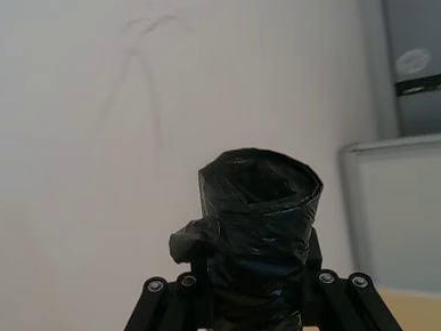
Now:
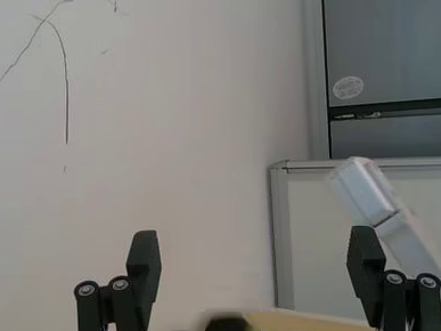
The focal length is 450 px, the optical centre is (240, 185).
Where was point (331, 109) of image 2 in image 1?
[397, 84]
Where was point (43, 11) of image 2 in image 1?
[130, 44]
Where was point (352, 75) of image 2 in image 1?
[416, 49]
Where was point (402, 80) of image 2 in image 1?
out of view
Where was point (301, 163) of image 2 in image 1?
[370, 144]
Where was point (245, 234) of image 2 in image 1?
[321, 217]
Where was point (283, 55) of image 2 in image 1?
[344, 38]
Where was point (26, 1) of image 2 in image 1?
[116, 38]
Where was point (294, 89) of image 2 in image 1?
[358, 70]
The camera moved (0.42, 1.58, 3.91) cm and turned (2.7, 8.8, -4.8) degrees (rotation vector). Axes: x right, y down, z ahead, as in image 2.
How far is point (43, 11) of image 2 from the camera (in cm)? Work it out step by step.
In image 1: (130, 44)
Lens distortion: small
Without the rotation = (130, 44) rotated by (-2.7, -8.8, 4.8) degrees = (68, 49)
Parallax in y = 49 - 11 = 38 px
Pixels from centre = 49 - 185 = -136 px
Depth = (focal length * move down - pixels from centre * move ahead) / parallax = (450 * 1.58 - (-136) * 3.91) / 38 = (711 - (-531.76)) / 38 = 1242.76 / 38 = 32.7 cm
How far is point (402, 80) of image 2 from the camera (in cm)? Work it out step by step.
In image 1: out of view, so can't triangulate
Estimated depth ≈ 87.6 cm
